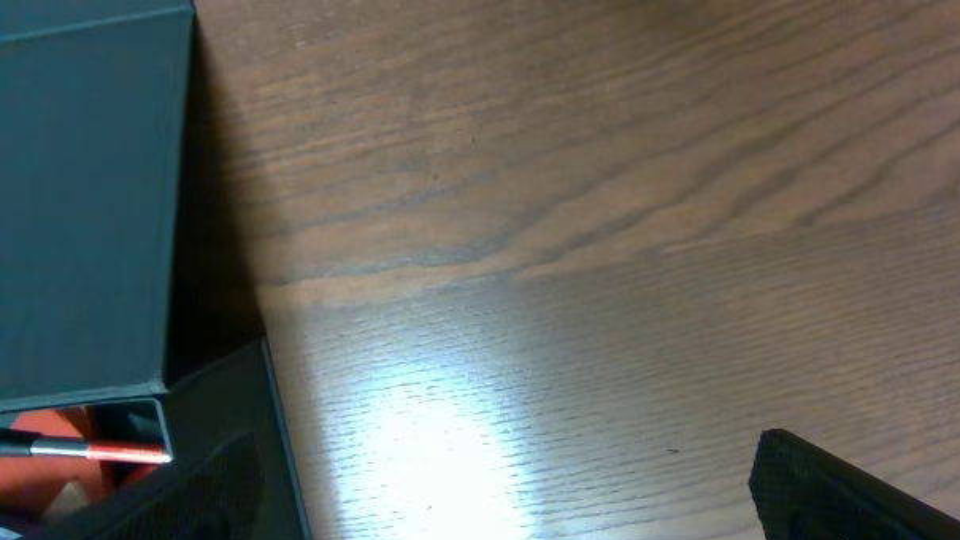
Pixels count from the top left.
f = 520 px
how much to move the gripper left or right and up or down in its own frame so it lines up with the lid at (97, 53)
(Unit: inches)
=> The in-plane displacement from the gripper axis to the lid at (97, 53) amounts to 7.8 in left and 2.8 in up.
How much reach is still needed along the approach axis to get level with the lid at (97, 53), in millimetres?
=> Ignoring sideways offset, the lid at (97, 53) is ahead of the fingertips along the approach axis by 198 mm.
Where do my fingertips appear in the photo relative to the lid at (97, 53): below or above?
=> In the photo, the fingertips are below the lid at (97, 53).
